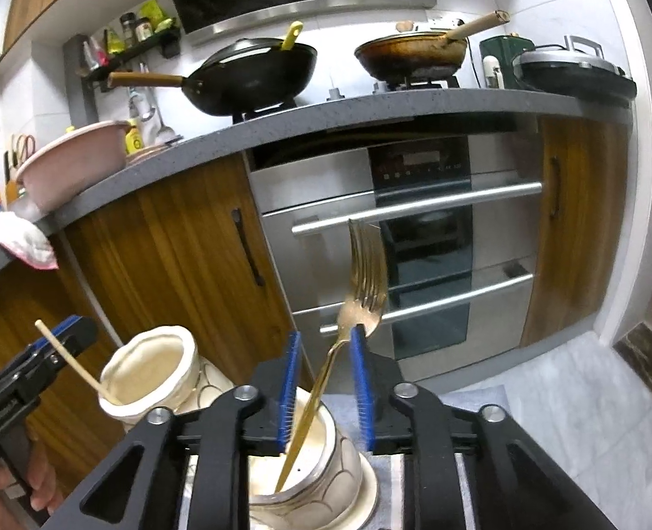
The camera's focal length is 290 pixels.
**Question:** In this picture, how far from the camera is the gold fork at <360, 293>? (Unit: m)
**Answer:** Approximately 0.144 m

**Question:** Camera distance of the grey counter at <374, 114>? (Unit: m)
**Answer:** Approximately 0.399 m

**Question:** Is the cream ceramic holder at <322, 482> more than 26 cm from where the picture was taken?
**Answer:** No

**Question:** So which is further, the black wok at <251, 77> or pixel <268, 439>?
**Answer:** The black wok at <251, 77>

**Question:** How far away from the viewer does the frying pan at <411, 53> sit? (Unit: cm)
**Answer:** Approximately 53.4 cm

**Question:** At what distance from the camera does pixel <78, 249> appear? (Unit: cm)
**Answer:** Approximately 47.7 cm

